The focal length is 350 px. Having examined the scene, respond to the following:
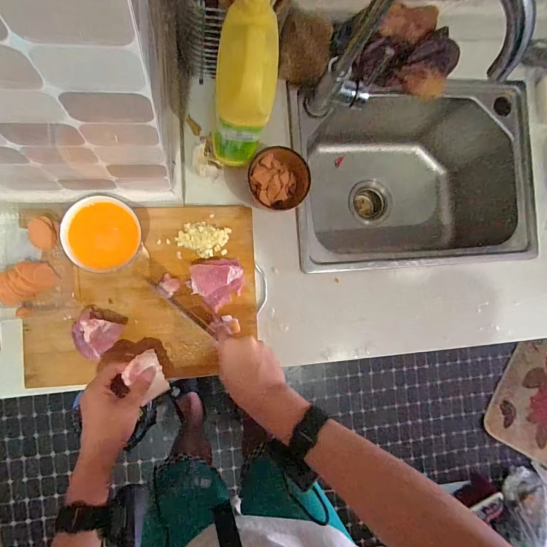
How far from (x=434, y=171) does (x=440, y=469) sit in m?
1.242

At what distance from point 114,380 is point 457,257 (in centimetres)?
64.4

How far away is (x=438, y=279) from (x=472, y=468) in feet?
4.085

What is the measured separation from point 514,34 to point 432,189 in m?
0.527

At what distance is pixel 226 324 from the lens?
0.567 meters

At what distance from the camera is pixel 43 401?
444mm

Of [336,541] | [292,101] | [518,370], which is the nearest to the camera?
[336,541]

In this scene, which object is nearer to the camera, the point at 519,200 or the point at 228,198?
the point at 228,198

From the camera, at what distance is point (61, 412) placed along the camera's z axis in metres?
0.449

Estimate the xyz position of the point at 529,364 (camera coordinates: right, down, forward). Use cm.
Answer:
(109.8, 40.1, 159.7)

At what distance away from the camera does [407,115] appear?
86.0cm

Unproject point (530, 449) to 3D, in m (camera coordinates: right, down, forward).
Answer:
(1.092, 0.759, 1.557)

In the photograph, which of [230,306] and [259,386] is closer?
[259,386]

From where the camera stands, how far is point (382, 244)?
873 mm

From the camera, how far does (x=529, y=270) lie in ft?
2.351

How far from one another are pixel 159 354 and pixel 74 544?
0.866 ft

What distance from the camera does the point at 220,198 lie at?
61.2 cm

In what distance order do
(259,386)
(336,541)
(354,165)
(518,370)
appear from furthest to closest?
(518,370) → (354,165) → (336,541) → (259,386)

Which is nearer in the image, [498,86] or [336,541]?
[336,541]

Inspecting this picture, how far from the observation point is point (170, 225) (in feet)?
1.855

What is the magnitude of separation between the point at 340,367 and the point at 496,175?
1.688 feet

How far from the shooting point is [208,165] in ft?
1.874

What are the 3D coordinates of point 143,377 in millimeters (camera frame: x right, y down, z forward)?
(-187, 148, 477)
